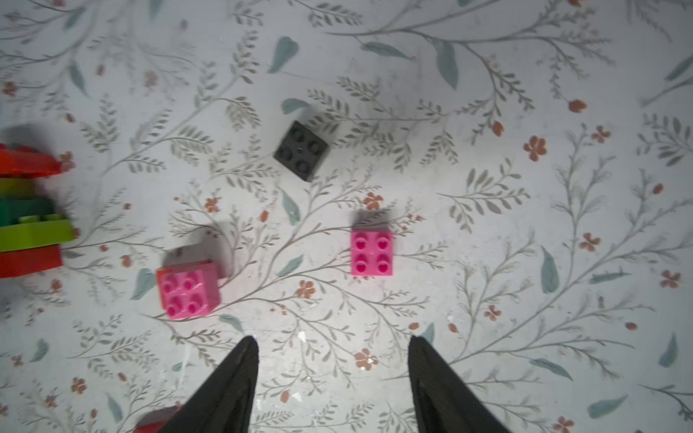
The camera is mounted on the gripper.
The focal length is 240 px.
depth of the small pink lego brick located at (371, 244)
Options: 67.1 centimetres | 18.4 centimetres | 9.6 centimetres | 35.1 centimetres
18.4 centimetres
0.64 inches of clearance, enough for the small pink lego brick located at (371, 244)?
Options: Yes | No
No
